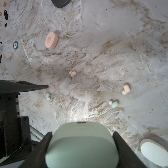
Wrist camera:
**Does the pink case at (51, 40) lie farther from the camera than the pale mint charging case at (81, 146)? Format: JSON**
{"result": true}

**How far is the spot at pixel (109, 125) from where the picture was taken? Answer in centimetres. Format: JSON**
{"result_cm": 29}

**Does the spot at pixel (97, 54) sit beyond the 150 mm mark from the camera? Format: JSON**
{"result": true}

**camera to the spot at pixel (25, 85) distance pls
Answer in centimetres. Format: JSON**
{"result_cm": 15}

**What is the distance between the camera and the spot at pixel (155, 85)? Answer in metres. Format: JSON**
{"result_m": 0.25}

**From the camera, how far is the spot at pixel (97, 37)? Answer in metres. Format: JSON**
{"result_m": 0.31}

